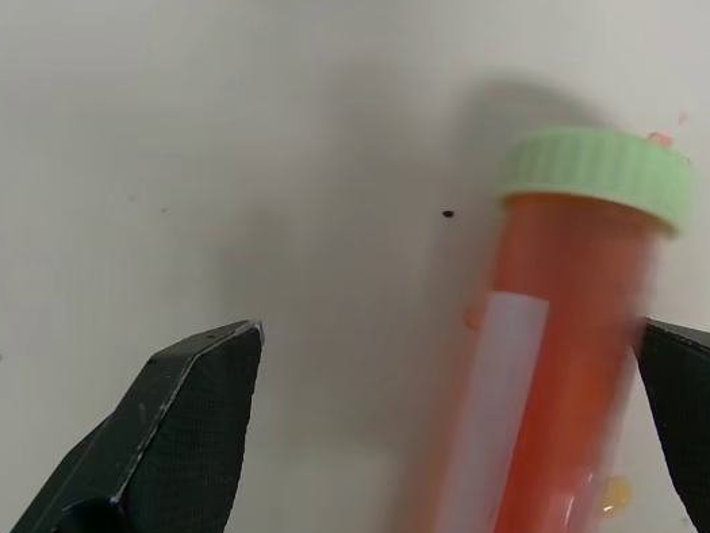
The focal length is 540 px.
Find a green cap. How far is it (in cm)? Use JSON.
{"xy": [597, 163], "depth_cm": 9.2}
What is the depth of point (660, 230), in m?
0.100
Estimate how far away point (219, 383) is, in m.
0.081
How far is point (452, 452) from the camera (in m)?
0.098
